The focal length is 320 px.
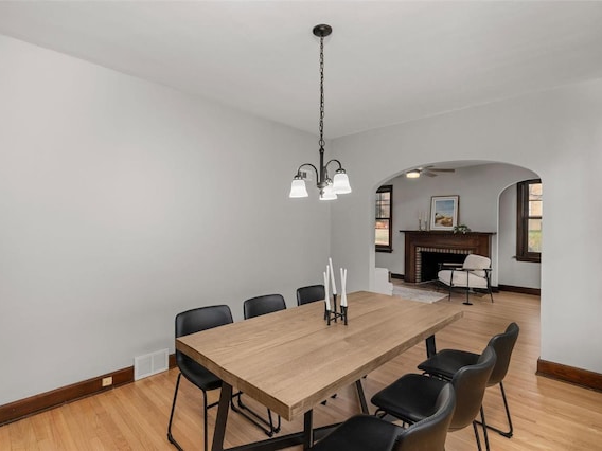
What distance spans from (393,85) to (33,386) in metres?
3.97

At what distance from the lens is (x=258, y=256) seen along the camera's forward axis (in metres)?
4.03

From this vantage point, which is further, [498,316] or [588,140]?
[498,316]

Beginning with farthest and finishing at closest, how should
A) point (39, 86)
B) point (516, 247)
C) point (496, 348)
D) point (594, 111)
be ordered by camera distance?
point (516, 247), point (594, 111), point (39, 86), point (496, 348)

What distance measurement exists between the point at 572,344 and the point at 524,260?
13.3ft

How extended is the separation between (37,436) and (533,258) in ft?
25.5

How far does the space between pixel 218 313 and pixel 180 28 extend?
208 cm

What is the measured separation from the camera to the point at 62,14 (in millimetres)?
2054

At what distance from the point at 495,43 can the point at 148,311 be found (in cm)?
368

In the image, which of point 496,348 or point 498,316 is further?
point 498,316

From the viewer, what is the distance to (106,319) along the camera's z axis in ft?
9.23

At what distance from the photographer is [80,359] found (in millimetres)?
2677

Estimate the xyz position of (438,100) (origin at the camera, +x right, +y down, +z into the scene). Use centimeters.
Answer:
(147, -134, 344)

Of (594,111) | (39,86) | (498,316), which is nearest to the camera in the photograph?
(39,86)

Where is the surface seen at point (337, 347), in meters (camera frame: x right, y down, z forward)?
(0.20, 0.68, 1.79)

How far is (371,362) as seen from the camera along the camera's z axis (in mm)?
1614

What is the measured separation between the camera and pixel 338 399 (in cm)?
269

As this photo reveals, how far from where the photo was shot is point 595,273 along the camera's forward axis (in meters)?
2.94

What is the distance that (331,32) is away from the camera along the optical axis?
7.17 ft

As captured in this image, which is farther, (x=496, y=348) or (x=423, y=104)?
(x=423, y=104)

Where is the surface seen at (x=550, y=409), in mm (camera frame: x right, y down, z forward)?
(1986, 1464, 2561)

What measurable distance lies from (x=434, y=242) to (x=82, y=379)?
680 cm

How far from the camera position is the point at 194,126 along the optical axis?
3.40 m
